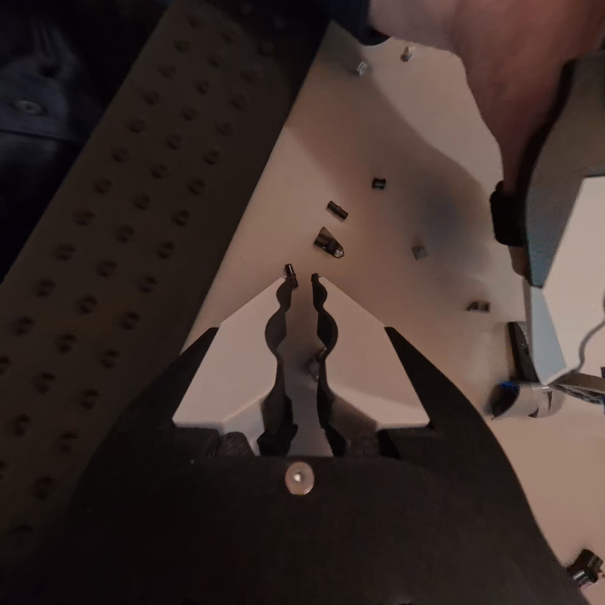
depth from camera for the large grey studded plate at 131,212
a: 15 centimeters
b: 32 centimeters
a

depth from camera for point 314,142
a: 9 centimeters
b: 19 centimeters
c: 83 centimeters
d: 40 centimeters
b

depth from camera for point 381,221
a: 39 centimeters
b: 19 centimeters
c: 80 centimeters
b

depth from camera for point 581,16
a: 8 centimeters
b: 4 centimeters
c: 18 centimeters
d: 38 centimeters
a

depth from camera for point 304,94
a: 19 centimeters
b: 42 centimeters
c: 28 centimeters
a

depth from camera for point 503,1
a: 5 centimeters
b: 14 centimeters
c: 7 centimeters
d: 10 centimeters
d

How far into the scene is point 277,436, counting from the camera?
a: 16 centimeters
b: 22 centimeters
a

